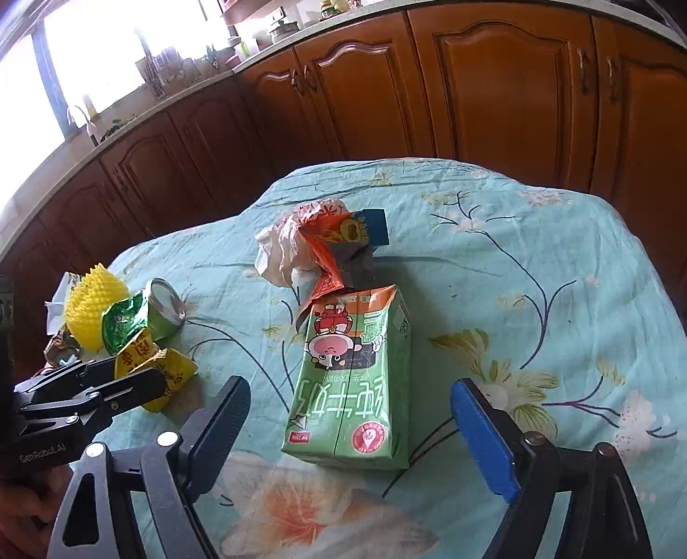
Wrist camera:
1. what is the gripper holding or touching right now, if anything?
nothing, its jaws are open
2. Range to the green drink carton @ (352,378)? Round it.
It's roughly 12 cm from the lens.
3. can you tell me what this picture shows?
an open gripper reaches towards a drink carton on a flowery cloth, with crumpled wrappers, a can and a yellow bumpy object nearby and kitchen cupboards behind.
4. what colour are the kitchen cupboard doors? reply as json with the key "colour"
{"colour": "brown"}
